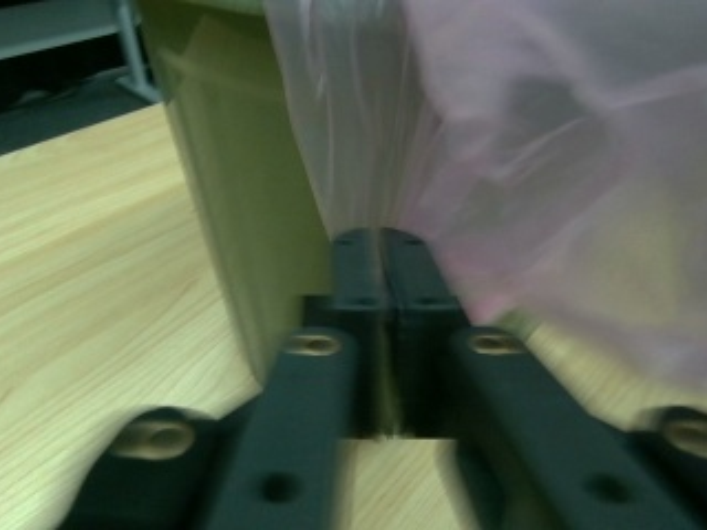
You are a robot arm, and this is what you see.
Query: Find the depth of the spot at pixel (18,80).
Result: 70.7 in
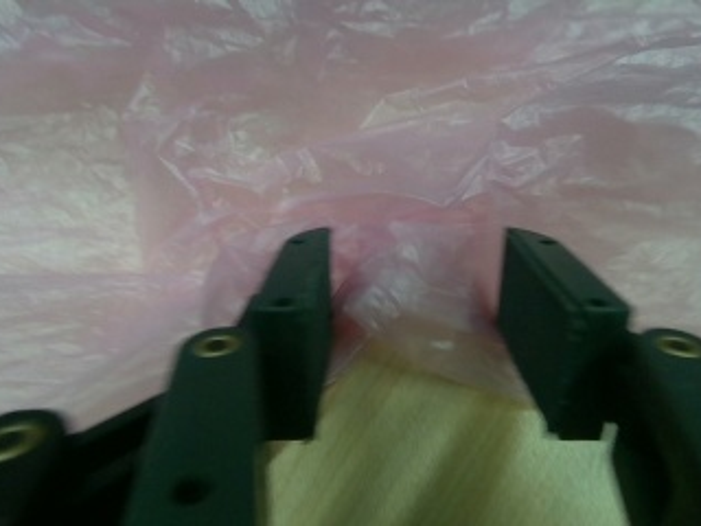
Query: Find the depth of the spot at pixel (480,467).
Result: 3.9 in
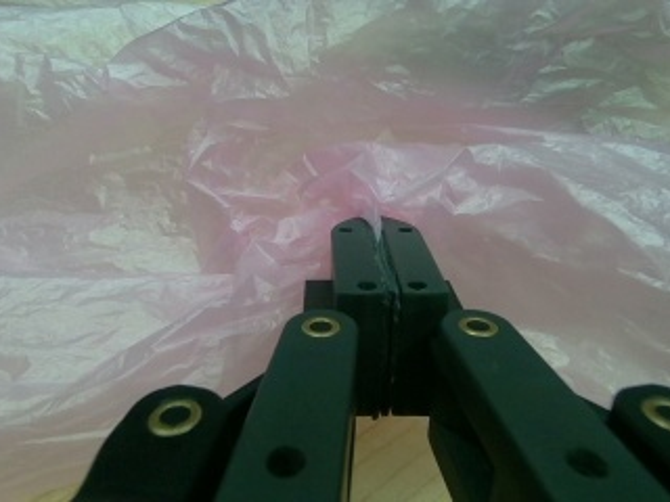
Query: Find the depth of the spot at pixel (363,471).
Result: 4.7 in
